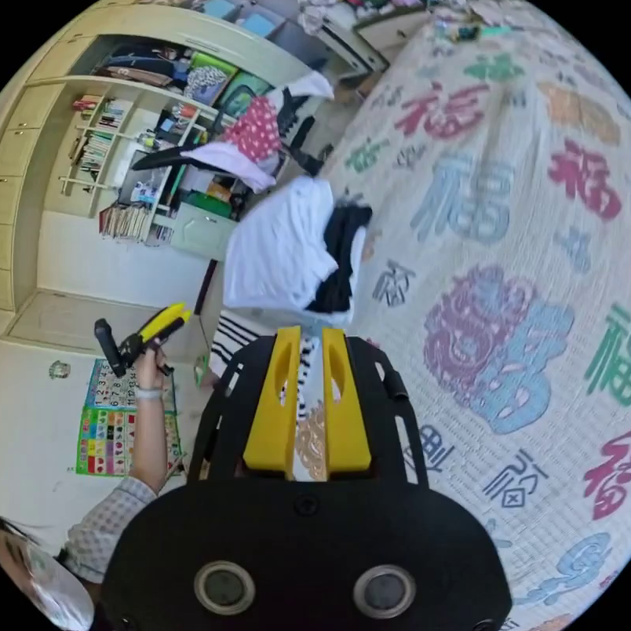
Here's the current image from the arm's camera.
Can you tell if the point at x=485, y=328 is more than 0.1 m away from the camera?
yep
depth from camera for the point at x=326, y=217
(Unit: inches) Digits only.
12.8
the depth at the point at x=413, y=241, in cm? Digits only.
29.5
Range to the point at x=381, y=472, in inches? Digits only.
2.1
